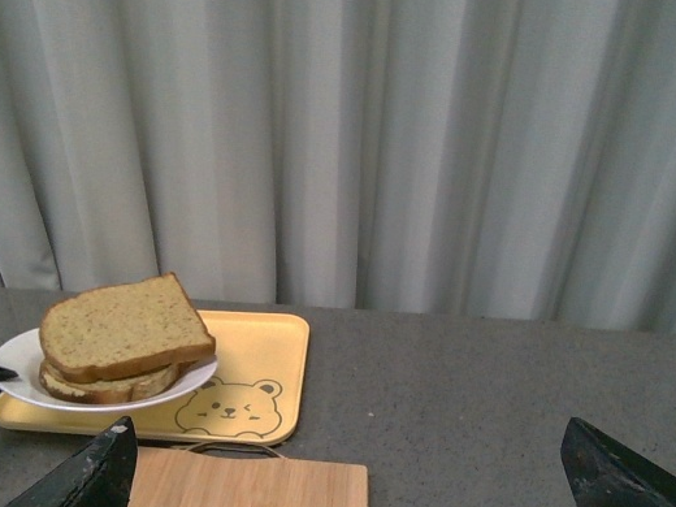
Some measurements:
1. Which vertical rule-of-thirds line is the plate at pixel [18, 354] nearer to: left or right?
left
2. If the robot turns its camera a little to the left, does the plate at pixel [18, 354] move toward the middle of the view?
yes
